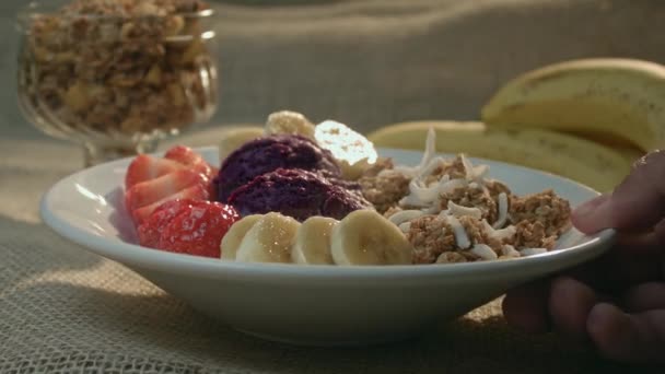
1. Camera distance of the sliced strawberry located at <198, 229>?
Roughly 670 mm.
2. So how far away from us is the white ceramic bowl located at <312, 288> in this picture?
Roughly 595 mm.
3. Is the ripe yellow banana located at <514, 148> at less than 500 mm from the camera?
No.
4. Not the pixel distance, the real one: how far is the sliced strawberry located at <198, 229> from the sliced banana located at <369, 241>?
Roughly 82 mm.
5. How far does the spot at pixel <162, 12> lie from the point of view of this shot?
Roughly 940 mm.
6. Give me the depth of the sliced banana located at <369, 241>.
Roughly 625 mm.
